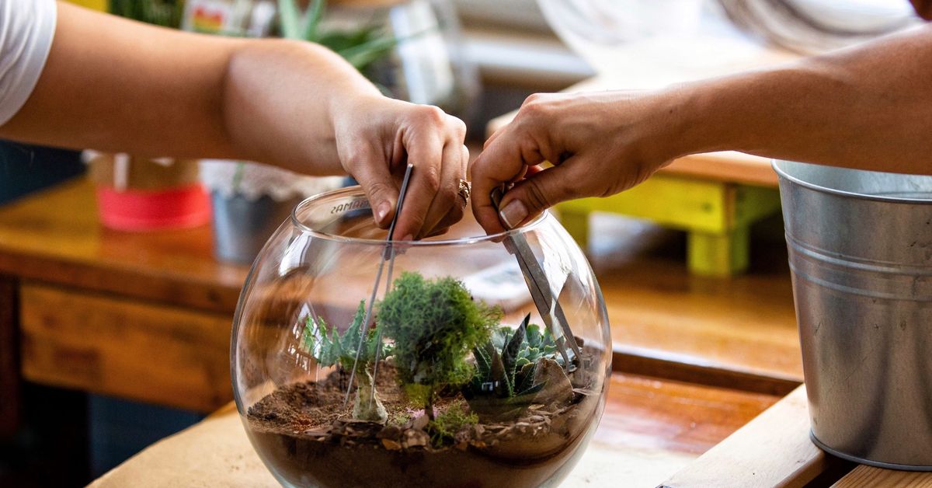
The distance of the small metal pot @ [245, 224] from the metal tweezers @ [374, 288] is about 0.63 meters.
The distance from the camera to the metal tweezers @ [374, 288] is 1.11 meters.
The real-world width of the small metal pot @ [245, 224] is close to 0.09 meters.
In real life, the glass bowl rim @ [406, 242] is about 0.17 meters long.
The depth of the small metal pot @ [245, 224] is 1.71 meters.
The direct distance between the yellow stool @ [686, 213] and the glass bowl rim @ [406, 242] works out to 0.58 meters.
The depth at the red container is 1.82 meters.
